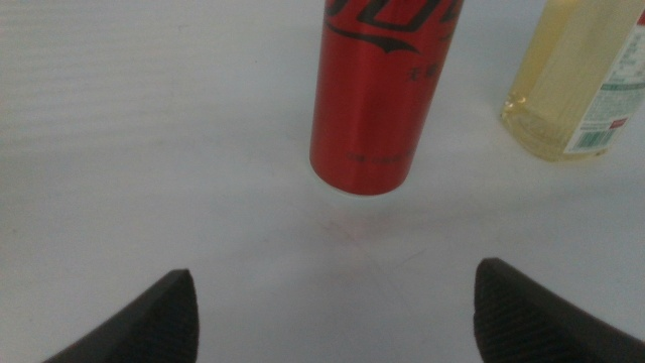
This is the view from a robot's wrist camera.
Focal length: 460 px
<question>Distance from the point at column 584, row 247 to the can at column 378, row 101 in millimetres? Leave out the unit.</question>
<answer>138</answer>
<question>Which of these two is further from the camera: the point at column 584, row 247, the can at column 378, row 101?</question>
<answer>point at column 584, row 247</answer>
<question>Which object lies further away from the lens, the point at column 288, row 83 or the point at column 311, row 19?</question>
<answer>point at column 311, row 19</answer>
<question>From this vantage point, how far off is the point at column 401, row 72 in millimetres? Leave out the unit.</question>
<answer>188</answer>
<question>Okay, the point at column 235, row 37 versus the point at column 384, row 105: which one's closer to the camera?</question>
<answer>point at column 384, row 105</answer>
